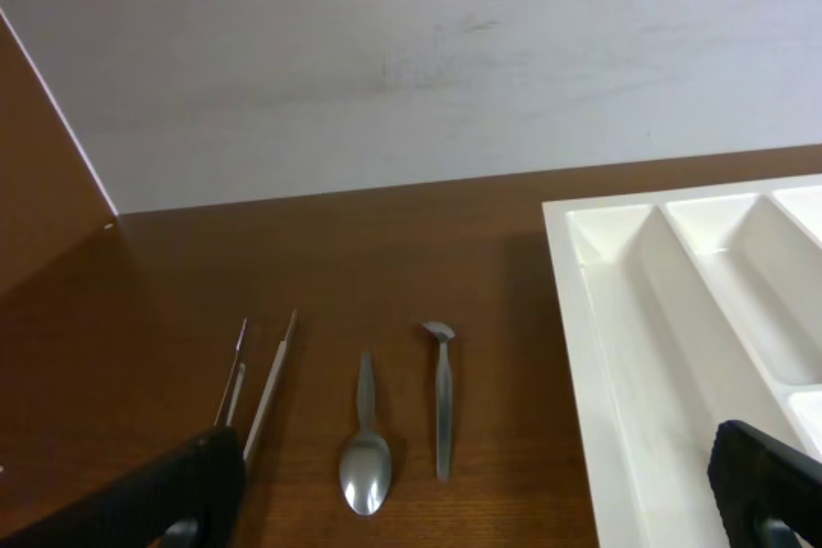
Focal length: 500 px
left or right from the gripper to the spoon seen at (366, 458) ... left
the shiny spoon-like utensil seen at (440, 329) fingertip range ... 0.279 m
the tray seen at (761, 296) lateral position vs fingertips ... 0.210 m to the right
the spoon seen at (366, 458) vertical offset from gripper line, gripper frame ... 0.133 m down
